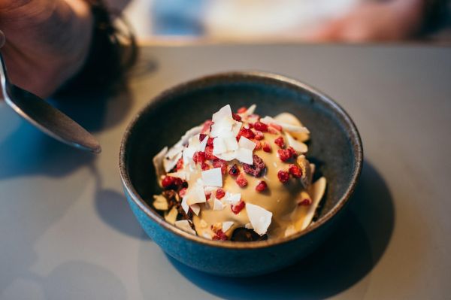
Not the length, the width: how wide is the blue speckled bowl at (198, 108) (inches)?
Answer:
5.5 inches.
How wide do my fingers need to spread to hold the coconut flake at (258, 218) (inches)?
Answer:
0.5 inches.
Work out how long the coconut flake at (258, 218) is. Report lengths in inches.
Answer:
0.7 inches.
